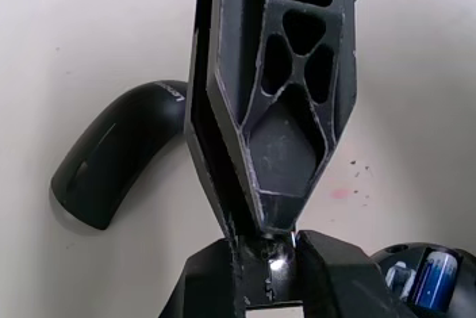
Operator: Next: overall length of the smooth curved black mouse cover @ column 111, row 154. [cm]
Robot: 9.4 centimetres
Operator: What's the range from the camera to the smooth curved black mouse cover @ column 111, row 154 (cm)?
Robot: 28.9 centimetres
